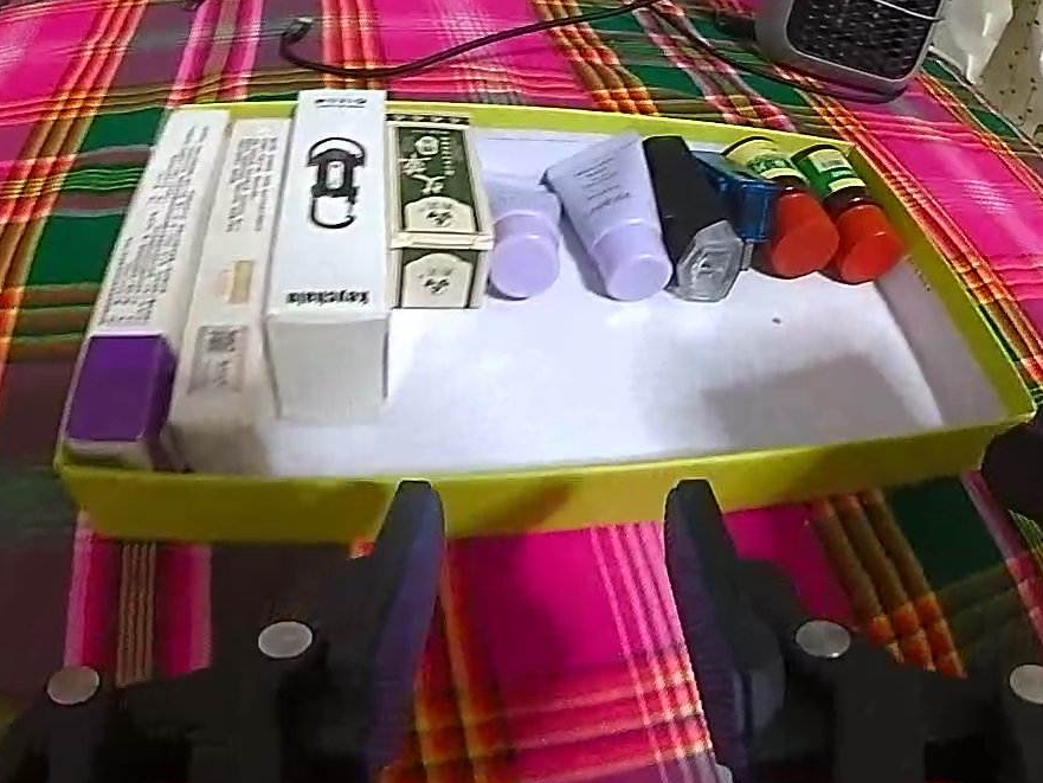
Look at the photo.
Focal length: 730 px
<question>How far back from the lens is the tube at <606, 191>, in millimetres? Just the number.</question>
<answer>251</answer>
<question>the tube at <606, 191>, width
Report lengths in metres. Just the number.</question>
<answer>0.028</answer>
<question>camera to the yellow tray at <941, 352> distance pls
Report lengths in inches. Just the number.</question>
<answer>9.7</answer>
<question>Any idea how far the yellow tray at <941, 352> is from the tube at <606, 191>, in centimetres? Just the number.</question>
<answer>14.0</answer>
